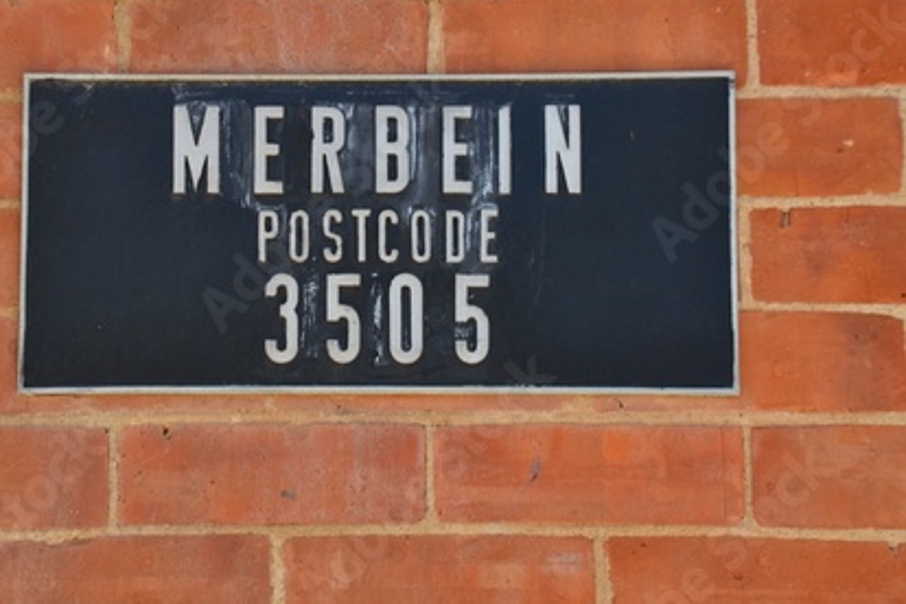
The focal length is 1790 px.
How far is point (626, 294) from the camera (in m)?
1.337
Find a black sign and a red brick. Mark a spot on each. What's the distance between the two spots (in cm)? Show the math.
Black sign: at (381, 230), depth ≈ 134.4 cm
Red brick: at (272, 473), depth ≈ 134.3 cm
Offset in the image plane ≈ 19.9 cm
Depth offset = 134.4 - 134.3 = 0.1 cm
Straight-line distance = √(offset in the image plane² + depth offset²) = √(19.9² + 0.1²) = 19.9 cm
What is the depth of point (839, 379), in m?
1.335
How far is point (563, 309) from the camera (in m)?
1.337
